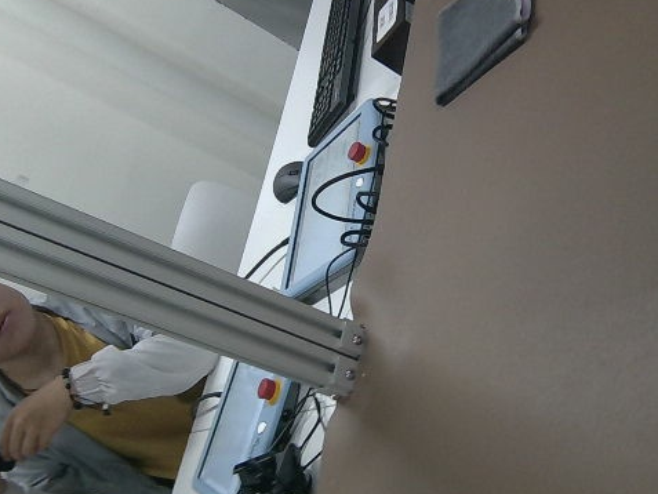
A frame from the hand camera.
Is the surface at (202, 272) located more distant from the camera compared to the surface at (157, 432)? No
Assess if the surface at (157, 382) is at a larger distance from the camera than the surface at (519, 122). Yes
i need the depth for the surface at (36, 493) 127.2 centimeters
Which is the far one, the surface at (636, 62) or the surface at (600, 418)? The surface at (636, 62)
